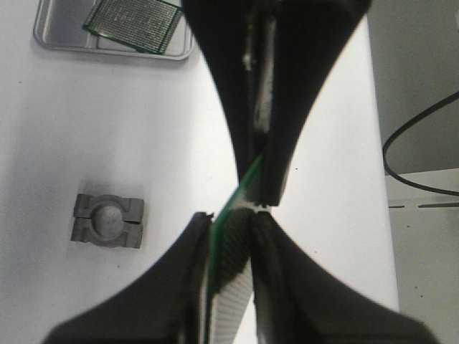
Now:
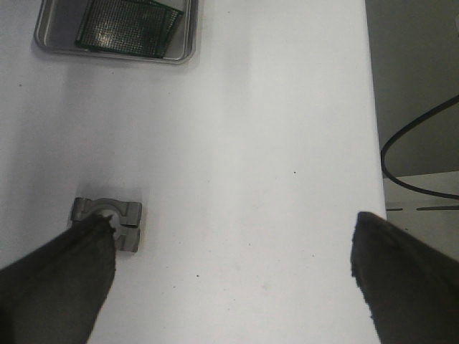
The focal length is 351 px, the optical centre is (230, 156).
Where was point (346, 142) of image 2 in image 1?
[349, 137]
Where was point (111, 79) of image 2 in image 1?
[111, 75]
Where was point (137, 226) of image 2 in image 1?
[139, 223]
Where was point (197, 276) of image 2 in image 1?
hidden
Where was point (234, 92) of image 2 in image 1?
hidden
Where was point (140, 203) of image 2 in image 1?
[142, 200]
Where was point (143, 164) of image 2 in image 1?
[144, 160]
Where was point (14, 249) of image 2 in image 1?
[15, 247]
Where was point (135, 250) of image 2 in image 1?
[138, 246]
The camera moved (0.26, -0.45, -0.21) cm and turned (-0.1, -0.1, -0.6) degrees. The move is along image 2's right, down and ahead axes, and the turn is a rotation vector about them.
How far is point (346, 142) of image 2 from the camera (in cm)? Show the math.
Match in image 1: (349, 137)
Lens distortion: small
Without the rotation = (349, 137) rotated by (0.1, 0.1, 0.6) degrees = (350, 138)
Disparity in x = 350 − 346 = 4 px, too small to triangulate
Estimated depth ≈ 32.7 cm
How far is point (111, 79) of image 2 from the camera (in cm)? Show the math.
Match in image 1: (111, 75)
Lens distortion: small
Without the rotation = (111, 75) rotated by (0.1, 0.1, 0.6) degrees = (112, 73)
Disparity in y = 73 − 79 = -6 px, too small to triangulate
Estimated depth ≈ 32.4 cm
